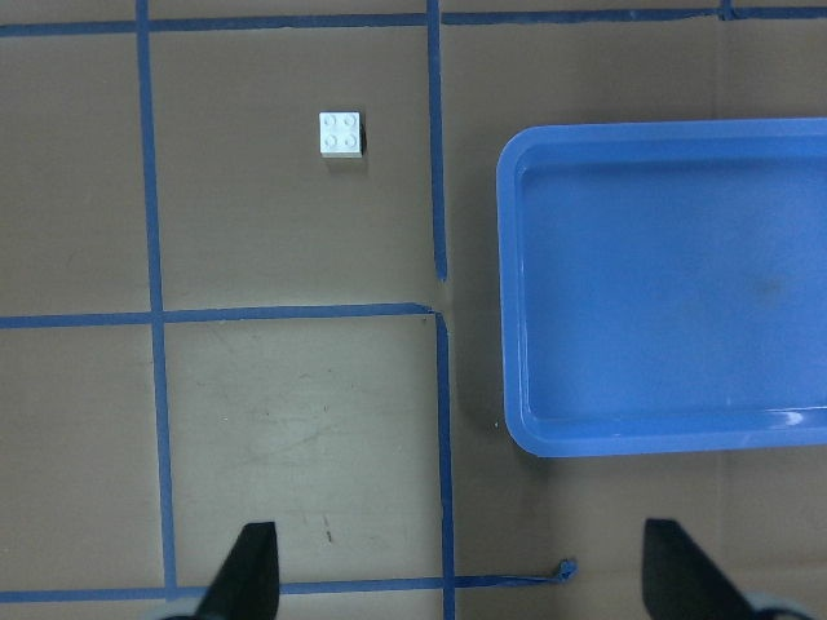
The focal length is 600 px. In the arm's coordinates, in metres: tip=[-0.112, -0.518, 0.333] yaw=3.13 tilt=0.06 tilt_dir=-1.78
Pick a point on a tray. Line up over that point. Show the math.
Tray: at (664, 244)
Going straight down, the gripper lands at: (427, 360)
Gap right in the image ≈ 0.199 m
Gap up in the image ≈ 0.095 m
Image right, in the arm's axes = (cos(yaw), sin(yaw)) = (cos(3.13), sin(3.13)) = (-1.000, 0.012)
Image up, in the arm's axes = (-sin(yaw), cos(yaw)) = (-0.012, -1.000)
Move = gap right × image right + gap up × image up = 0.199 × (-1.000, 0.012) + 0.095 × (-0.012, -1.000) = (-0.200, -0.093) m
New position = tip + move = (-0.112, -0.518) + (-0.200, -0.093) = (-0.312, -0.611) m
Distance to move = √((-0.200)² + (-0.093)²) = 0.221 m
Lined up already (within 0.02 m)? 0.221 ≥ 0.02, so no
